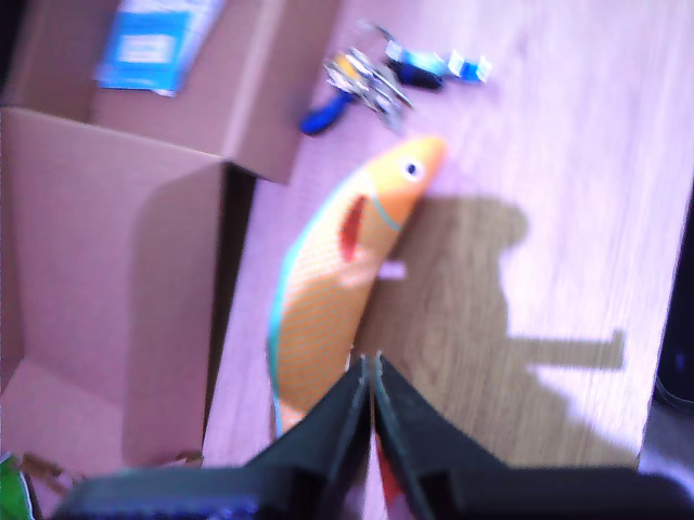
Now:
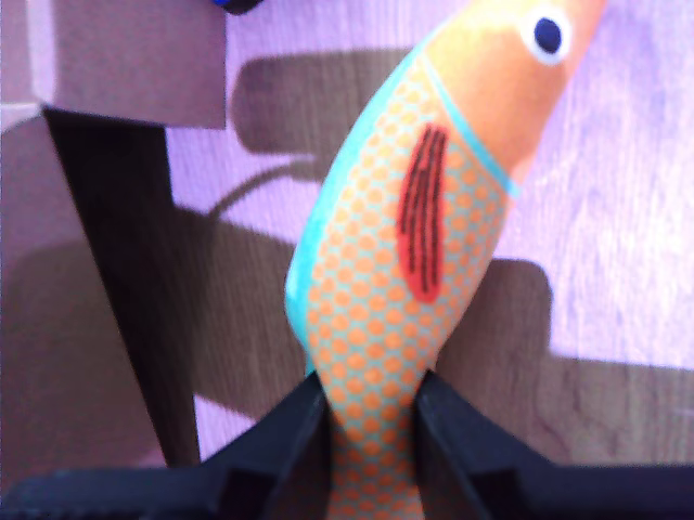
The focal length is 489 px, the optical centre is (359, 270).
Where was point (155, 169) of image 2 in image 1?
[245, 197]
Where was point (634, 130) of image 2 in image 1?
[467, 228]
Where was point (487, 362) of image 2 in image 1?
[384, 327]
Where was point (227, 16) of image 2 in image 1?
[304, 136]
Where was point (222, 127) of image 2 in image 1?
[286, 185]
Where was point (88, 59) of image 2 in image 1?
[244, 145]
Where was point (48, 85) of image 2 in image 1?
[228, 151]
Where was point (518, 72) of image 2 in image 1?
[409, 190]
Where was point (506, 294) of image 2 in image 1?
[400, 293]
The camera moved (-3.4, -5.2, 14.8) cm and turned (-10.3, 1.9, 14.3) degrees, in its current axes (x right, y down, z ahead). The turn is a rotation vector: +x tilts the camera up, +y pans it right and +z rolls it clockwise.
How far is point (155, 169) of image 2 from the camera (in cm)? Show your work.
Same point in image 1: (245, 197)
Lens distortion: small
Without the rotation = (245, 197) rotated by (10.3, -1.9, -14.3) degrees = (197, 138)
Parallax in x = 197 - 155 = 42 px
Pixels from centre = 197 - 359 = -162 px
Depth = (focal length * move right - pixels from centre * move ahead) / parallax = (489 * (-3.4) - (-162) * 14.8) / 42 = (-1662.6 - (-2397.6)) / 42 = 735 / 42 = 17.5 cm
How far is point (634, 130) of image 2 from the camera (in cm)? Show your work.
Same point in image 1: (467, 228)
Lens distortion: small
Without the rotation = (467, 228) rotated by (10.3, -1.9, -14.3) degrees = (429, 114)
Parallax in x = 429 - 634 = -205 px
Pixels from centre = 429 - 359 = 70 px
Depth = (focal length * move right - pixels from centre * move ahead) / parallax = (489 * (-3.4) - 70 * 14.8) / (-205) = (-1662.6 - 1036) / (-205) = -2698.6 / (-205) = 13.2 cm
